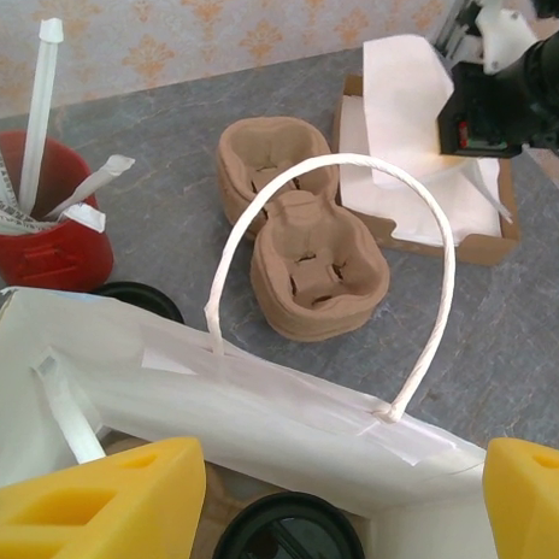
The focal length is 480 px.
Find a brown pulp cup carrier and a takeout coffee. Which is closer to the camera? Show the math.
Brown pulp cup carrier: at (307, 253), depth ≈ 44.3 cm
Takeout coffee: at (286, 539), depth ≈ 26.6 cm
Comparison: 26.6 < 44.3
Closer to the camera: takeout coffee
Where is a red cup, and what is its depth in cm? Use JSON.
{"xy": [42, 240], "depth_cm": 33.1}
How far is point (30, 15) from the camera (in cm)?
43.7
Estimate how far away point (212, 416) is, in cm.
25.0
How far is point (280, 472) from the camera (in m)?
0.313
